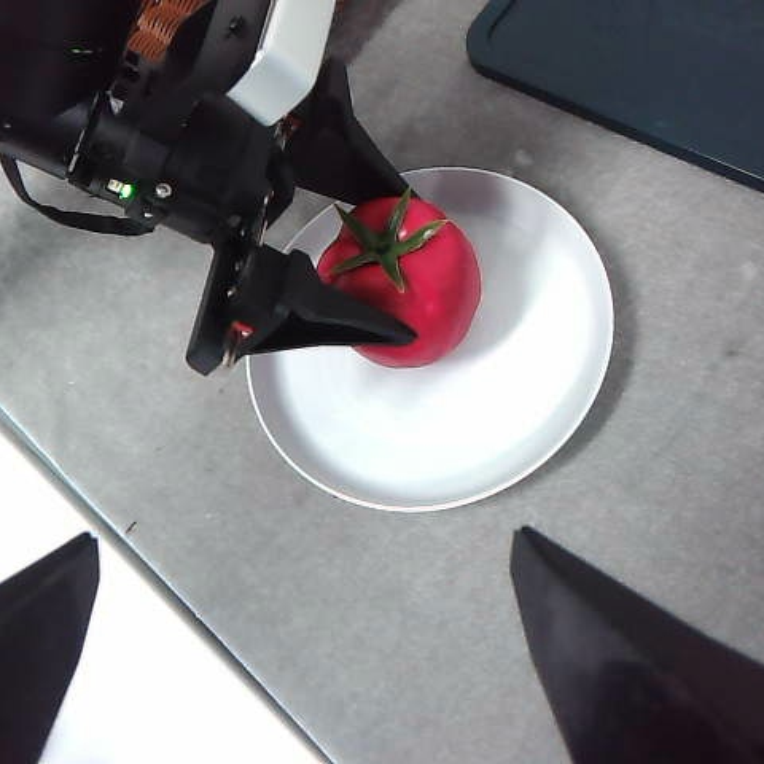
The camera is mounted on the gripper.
Prompt: In a 180-degree rotated copy of this photo, is the gripper to the right of the tomato at [406, 296]?
A) yes
B) no
Response: A

Prompt: If you were aiming the camera, would you swing it left or right to put the plate at [500, 430] dead centre?
A) left
B) right
Response: B

Prompt: In the camera image, with column numbers increasing leftward, does the tomato at [406, 296] have a smaller or larger column number than the gripper?
A) smaller
B) larger
Response: A

